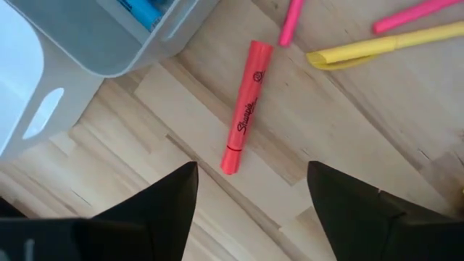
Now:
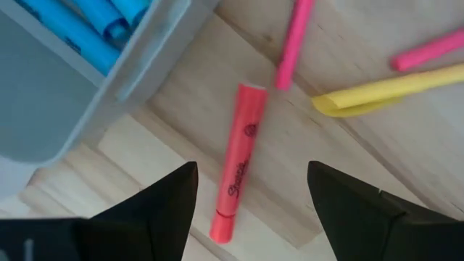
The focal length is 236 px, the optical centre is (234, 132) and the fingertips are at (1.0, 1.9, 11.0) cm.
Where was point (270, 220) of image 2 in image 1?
[270, 158]
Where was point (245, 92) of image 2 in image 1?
[255, 46]
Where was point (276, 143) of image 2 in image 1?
[278, 93]
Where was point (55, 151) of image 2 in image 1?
[120, 69]
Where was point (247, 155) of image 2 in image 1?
[255, 98]
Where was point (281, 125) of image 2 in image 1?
[282, 77]
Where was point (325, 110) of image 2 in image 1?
[317, 64]
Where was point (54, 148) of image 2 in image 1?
[119, 67]
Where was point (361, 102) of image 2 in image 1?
[346, 58]
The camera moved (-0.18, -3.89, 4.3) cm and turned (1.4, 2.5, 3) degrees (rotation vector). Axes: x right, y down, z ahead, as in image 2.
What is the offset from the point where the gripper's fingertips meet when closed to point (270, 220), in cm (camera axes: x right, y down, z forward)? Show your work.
Match in image 1: (270, 158)
Lens distortion: small
Without the rotation = (270, 158) rotated by (-1.4, -2.5, -3) degrees = (261, 162)
Shift in y = 162 − 220 = -58 px
Pixels from centre = 162 − 132 = 30 px
Depth = (focal length × move down − pixels from centre × move ahead) / shift = (236 × (-3.89) − 30 × 4.3) / (-58) = (-918.04 − 129) / (-58) = -1047.04 / (-58) = 18.1 cm
Right of the camera = (x − centre x) × depth / focal length = (270 − 234) × 18.1 / 236 = 2.8 cm
Down from the camera = (y − centre y) × depth / focal length = (220 − 132) × 18.1 / 236 = 6.7 cm
From the fingertips = (right, down, depth) − fingertips = (2.8, 6.7, 18.1) − (1.0, 1.9, 11.0) = (1.8, 4.8, 7.1) cm
Is that point where the fingertips would close? no
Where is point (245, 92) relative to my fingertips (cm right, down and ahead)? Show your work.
Match in image 1: (255, 46)
Lens distortion: small
Without the rotation = (255, 46) rotated by (-1.4, -2.5, -3) degrees = (240, 52)
Shift in y = 52 − 92 = -40 px
Pixels from centre = 52 − 132 = -80 px
Depth = (focal length × move down − pixels from centre × move ahead) / shift = (236 × (-3.89) − (-80) × 4.3) / (-40) = (-918.04 − (-344)) / (-40) = -574.04 / (-40) = 14.4 cm
Right of the camera = (x − centre x) × depth / focal length = (245 − 234) × 14.4 / 236 = 0.7 cm
Down from the camera = (y − centre y) × depth / focal length = (92 − 132) × 14.4 / 236 = -2.4 cm
From the fingertips = (right, down, depth) − fingertips = (0.7, -2.4, 14.4) − (1.0, 1.9, 11.0) = (-0.3, -4.3, 3.4) cm
Is that point where the fingertips would close? no
